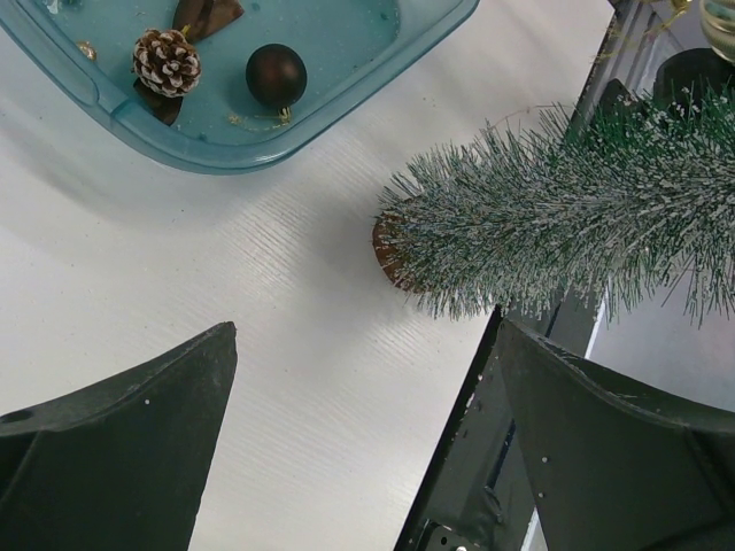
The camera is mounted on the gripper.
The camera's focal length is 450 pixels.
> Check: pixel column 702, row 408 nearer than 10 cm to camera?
Yes.
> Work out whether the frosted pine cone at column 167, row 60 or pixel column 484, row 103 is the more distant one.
Pixel column 484, row 103.
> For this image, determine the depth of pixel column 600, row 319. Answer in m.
0.523 m.
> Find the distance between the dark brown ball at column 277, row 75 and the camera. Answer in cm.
33.8 cm.
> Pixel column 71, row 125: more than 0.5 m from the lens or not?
No.
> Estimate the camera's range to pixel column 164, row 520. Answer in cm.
9.8 cm.
